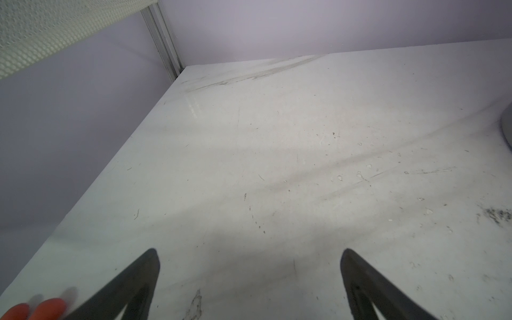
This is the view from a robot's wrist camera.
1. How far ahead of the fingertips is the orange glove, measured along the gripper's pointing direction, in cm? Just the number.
1.3
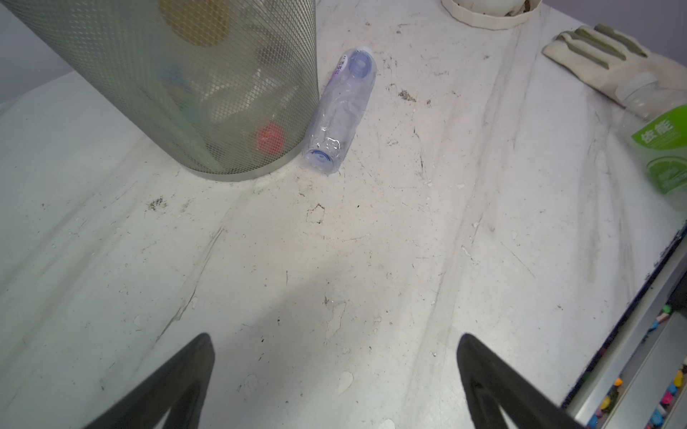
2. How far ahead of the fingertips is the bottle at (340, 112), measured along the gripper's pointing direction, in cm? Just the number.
22.8
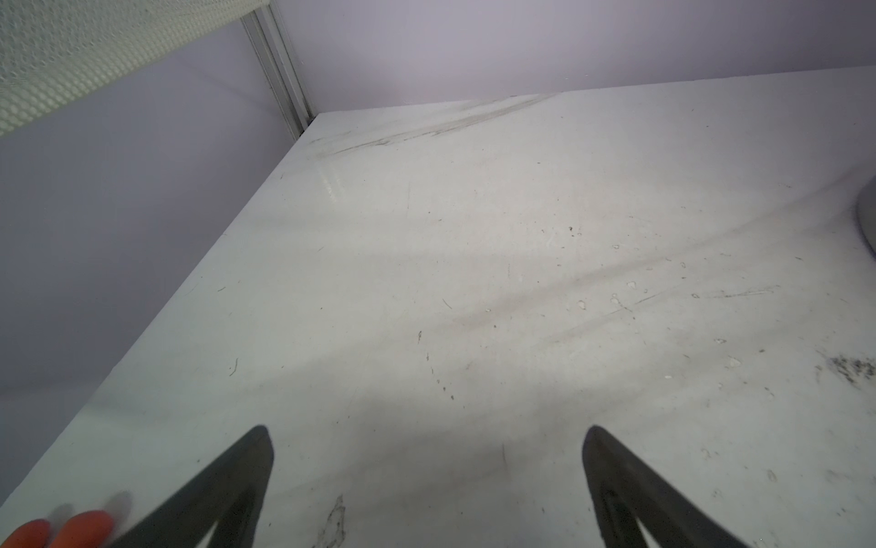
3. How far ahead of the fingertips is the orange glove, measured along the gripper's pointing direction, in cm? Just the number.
1.3
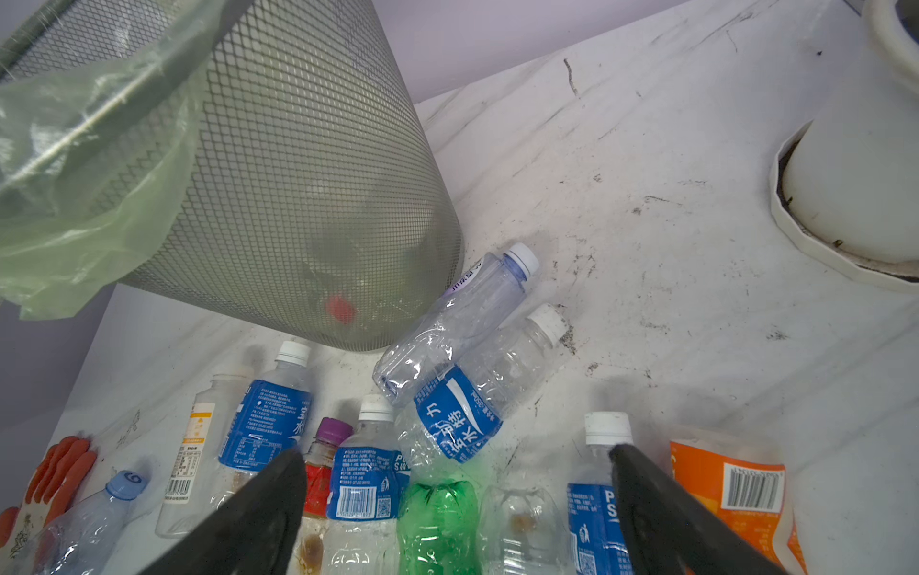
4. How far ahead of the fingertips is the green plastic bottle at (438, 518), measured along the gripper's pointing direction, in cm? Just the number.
7.3
